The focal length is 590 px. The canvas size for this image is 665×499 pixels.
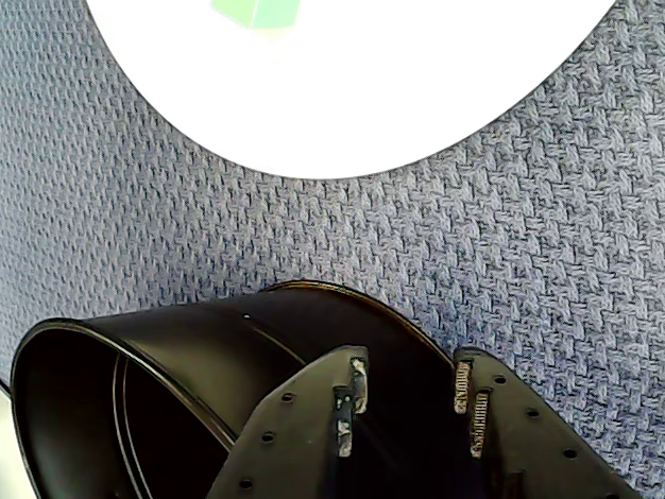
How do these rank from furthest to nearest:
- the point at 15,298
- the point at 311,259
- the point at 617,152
the point at 15,298
the point at 311,259
the point at 617,152

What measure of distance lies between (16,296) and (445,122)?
30.2 cm

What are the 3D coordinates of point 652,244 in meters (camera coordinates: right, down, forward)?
(0.089, -0.001, 0.142)

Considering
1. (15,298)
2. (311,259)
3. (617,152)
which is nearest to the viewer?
(617,152)

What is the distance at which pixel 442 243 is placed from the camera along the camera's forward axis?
0.186 metres

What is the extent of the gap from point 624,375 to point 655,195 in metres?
0.056

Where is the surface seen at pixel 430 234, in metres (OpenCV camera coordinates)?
(0.032, -0.005, 0.188)

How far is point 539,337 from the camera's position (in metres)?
0.172

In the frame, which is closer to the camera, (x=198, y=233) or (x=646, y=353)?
(x=646, y=353)

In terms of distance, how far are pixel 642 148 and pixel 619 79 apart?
0.020 m

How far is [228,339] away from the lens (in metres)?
0.152

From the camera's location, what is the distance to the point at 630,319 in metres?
0.151

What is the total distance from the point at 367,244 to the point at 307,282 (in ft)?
0.092

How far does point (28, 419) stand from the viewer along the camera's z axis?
0.202m

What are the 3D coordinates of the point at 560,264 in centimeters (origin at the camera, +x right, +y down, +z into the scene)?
(6.7, 0.5, 16.2)

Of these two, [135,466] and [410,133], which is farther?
[135,466]

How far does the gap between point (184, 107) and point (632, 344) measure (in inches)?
7.26

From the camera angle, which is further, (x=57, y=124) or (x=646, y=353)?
(x=57, y=124)

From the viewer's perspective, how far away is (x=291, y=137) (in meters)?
0.198

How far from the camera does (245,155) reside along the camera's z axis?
207 mm

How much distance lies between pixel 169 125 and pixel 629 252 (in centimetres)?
18.6

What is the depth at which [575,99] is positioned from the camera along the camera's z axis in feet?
0.484

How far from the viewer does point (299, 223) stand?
8.47 inches
